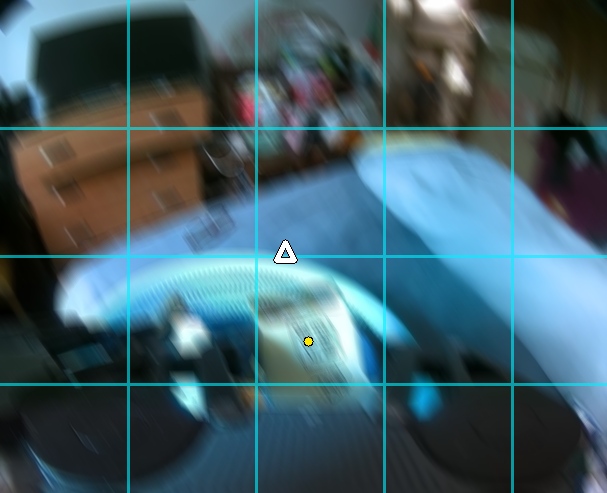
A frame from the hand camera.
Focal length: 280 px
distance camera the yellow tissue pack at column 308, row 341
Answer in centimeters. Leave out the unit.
12.5
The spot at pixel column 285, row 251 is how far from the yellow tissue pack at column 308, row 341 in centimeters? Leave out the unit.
46.9
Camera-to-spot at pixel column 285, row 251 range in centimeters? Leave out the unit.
58.7
